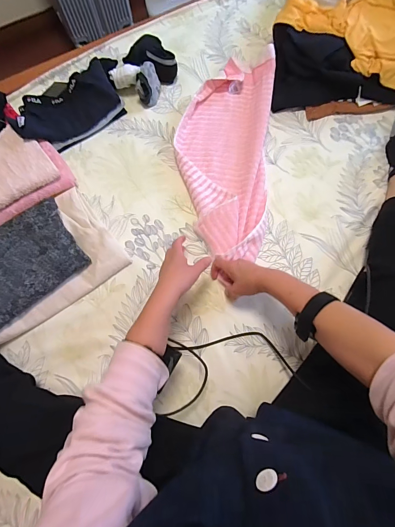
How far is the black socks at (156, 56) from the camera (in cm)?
78.4
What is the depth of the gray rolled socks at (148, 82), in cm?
75.2
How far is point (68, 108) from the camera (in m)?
0.701
